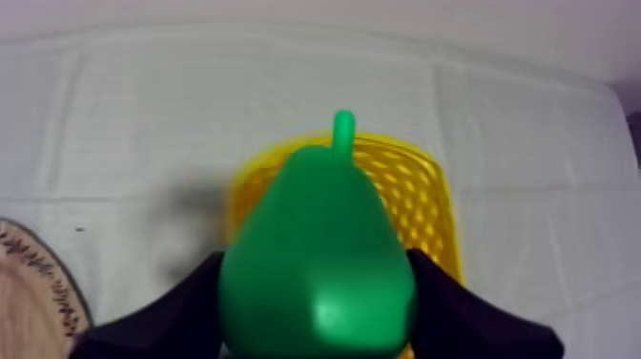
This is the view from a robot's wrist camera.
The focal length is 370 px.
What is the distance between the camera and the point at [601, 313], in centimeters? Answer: 43.2 cm
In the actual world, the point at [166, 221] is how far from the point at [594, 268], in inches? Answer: 22.7 in
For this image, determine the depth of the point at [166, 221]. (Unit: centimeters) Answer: 33.6 cm
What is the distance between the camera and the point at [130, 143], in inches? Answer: 13.6 in
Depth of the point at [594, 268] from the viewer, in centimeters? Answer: 44.7 cm
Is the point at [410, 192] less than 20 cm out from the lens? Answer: no
